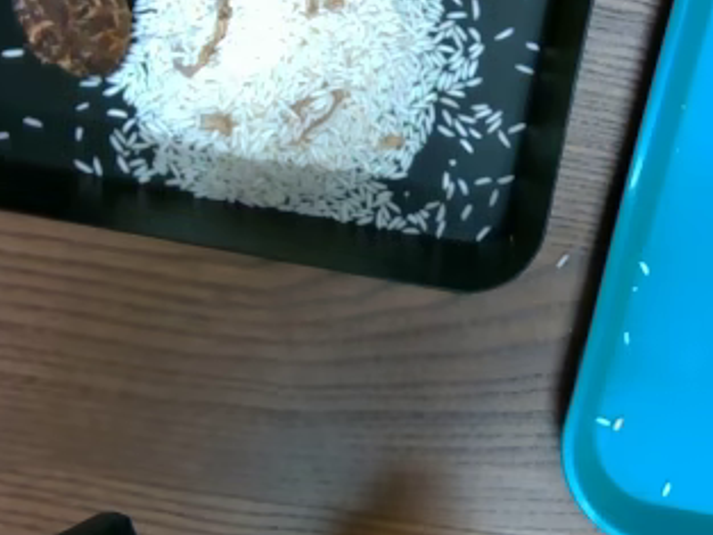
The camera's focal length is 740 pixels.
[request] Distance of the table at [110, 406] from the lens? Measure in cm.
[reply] Roughly 31.2 cm
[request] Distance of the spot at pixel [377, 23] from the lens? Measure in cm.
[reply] Roughly 26.1 cm
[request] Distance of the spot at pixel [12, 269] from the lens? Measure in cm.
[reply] Roughly 30.4 cm
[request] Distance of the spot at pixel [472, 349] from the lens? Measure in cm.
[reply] Roughly 28.6 cm
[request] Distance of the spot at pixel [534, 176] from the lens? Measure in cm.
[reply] Roughly 25.5 cm
